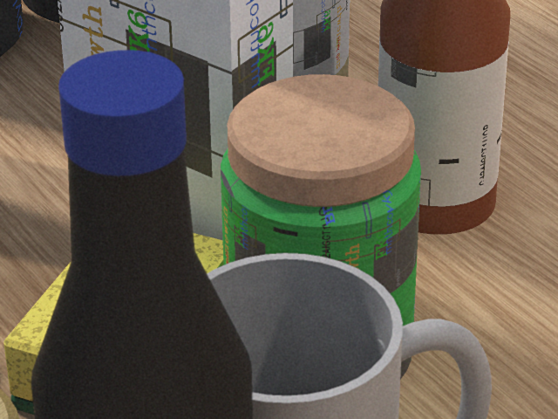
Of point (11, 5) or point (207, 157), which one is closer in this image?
point (207, 157)

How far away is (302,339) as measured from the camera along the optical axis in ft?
1.93

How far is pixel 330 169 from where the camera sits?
1.994 ft

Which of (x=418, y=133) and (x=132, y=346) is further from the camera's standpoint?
(x=418, y=133)

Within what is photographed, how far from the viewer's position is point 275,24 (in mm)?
674

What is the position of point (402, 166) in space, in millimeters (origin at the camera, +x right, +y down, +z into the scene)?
(43, -15, 622)

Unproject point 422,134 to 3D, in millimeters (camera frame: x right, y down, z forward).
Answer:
(59, -31, 734)

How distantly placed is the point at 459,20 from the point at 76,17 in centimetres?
15.2

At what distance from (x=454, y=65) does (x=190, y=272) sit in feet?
0.93

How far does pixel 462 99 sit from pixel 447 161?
0.03m

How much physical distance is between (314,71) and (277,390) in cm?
21.5

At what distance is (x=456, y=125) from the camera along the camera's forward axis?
730 millimetres

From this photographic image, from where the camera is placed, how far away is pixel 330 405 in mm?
519

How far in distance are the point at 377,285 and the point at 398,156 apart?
0.07 m

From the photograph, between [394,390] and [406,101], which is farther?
[406,101]

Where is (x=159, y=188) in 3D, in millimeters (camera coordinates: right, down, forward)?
(-29, -5, 432)

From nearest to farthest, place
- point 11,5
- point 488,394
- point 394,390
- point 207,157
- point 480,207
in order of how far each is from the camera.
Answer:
point 394,390 < point 488,394 < point 207,157 < point 480,207 < point 11,5

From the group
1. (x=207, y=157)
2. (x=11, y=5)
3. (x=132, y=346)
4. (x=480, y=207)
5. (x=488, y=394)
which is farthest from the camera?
(x=11, y=5)

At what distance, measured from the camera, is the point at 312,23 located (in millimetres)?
764

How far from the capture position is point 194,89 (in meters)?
0.68

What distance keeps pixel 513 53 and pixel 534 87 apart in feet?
0.11

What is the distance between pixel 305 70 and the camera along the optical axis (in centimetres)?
77.5

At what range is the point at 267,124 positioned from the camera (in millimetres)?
631
